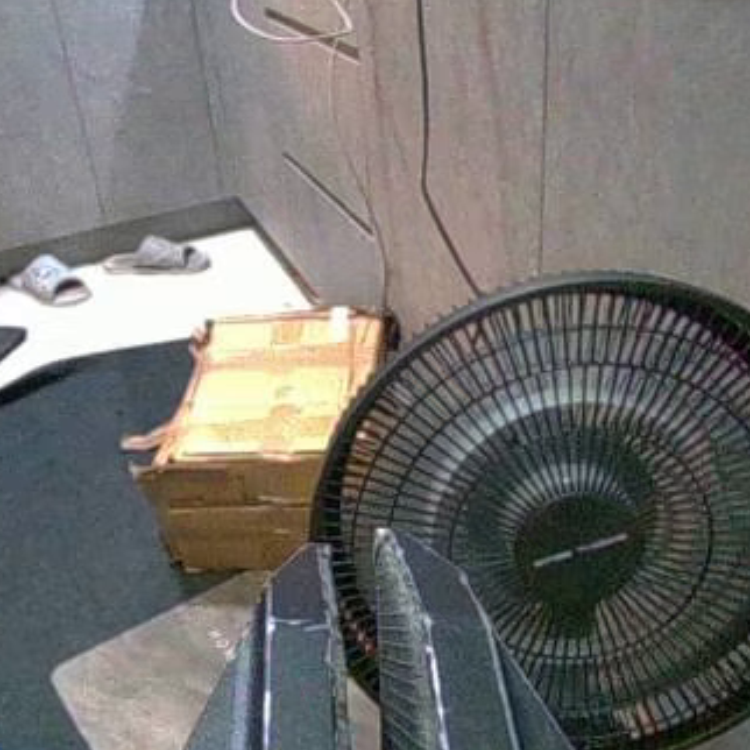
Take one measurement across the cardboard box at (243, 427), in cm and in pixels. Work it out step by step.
Physical span ≈ 40.1 cm
Opposite edges: (187, 567), (290, 314)
Span in pixels = √((290 − 187)² + (567 − 314)²) = 273 px
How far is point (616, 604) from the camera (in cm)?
62.3
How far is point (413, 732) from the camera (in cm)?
8.1
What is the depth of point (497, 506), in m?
0.607
